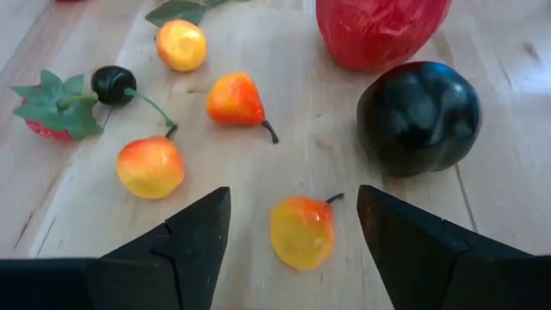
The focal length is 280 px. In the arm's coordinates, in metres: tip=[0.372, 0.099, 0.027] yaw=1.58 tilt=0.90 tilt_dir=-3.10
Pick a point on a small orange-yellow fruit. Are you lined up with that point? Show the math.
Small orange-yellow fruit: at (301, 232)
Where the gripper would land if lowered vertically: (299, 211)
Error right in the image ≈ 0.001 m
Error up in the image ≈ -0.009 m
Image right, in the arm's axes = (cos(yaw), sin(yaw)) = (cos(1.58), sin(1.58)) = (-0.009, 1.000)
Image up, in the arm's axes = (-sin(yaw), cos(yaw)) = (-1.000, -0.009)
Move = error right × image right + error up × image up = 0.001 × (-0.009, 1.000) + (-0.009) × (-1.000, -0.009) = (0.009, 0.001) m
New position = tip + move = (0.372, 0.099) + (0.009, 0.001) = (0.381, 0.100) m
Length of the move = √(0.009² + 0.001²) = 0.009 m
Lined up (within 0.02 m)? 0.009 < 0.02, so yes
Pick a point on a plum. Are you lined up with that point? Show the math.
Plum: at (419, 116)
Where the gripper would land if lowered vertically: (299, 211)
Error right in the image ≈ 0.054 m
Error up in the image ≈ 0.038 m
Image right, in the arm's axes = (cos(yaw), sin(yaw)) = (cos(1.58), sin(1.58)) = (-0.009, 1.000)
Image up, in the arm's axes = (-sin(yaw), cos(yaw)) = (-1.000, -0.009)
Move = error right × image right + error up × image up = 0.054 × (-0.009, 1.000) + 0.038 × (-1.000, -0.009) = (-0.038, 0.054) m
New position = tip + move = (0.372, 0.099) + (-0.038, 0.054) = (0.334, 0.153) m
Length of the move = √((-0.038)² + 0.054²) = 0.066 m
Lined up (within 0.02 m)? 0.066 ≥ 0.02, so no
